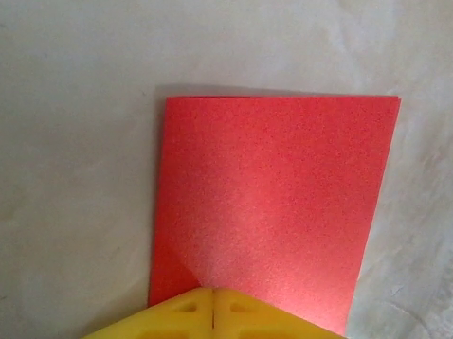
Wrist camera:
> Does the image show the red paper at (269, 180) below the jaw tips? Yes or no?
no
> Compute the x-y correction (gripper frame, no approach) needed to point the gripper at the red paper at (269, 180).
0.014 meters right; 0.029 meters up
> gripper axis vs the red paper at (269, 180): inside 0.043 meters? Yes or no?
yes
